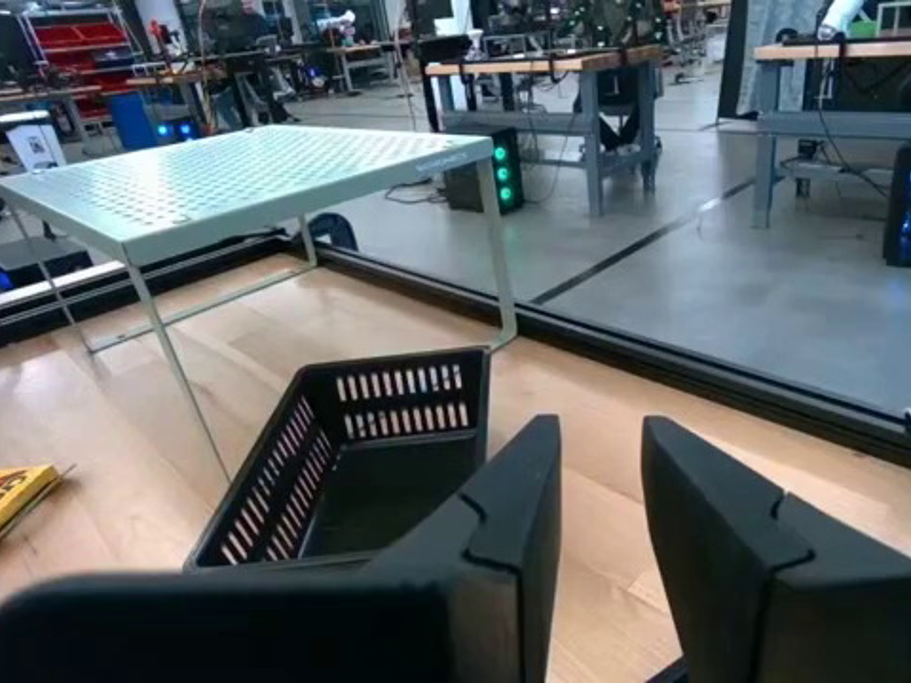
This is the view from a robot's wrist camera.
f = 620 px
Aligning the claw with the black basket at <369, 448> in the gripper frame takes 120 mm to the left and 136 mm down.
